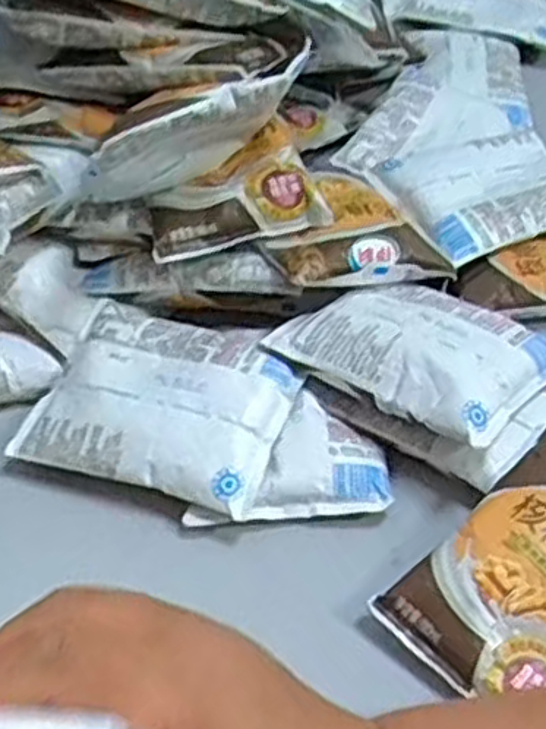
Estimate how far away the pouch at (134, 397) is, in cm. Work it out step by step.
Opposite edges: (26, 416), (264, 478)
Physical size ≈ 12.3 cm
Size in the image = sqrt((264 - 26)^2 + (478 - 416)^2) = 246 px
Focal length ≈ 960 px
Depth = focal length * physical size / size in the image = 960 * 12.3 / 246 = 48.0 cm
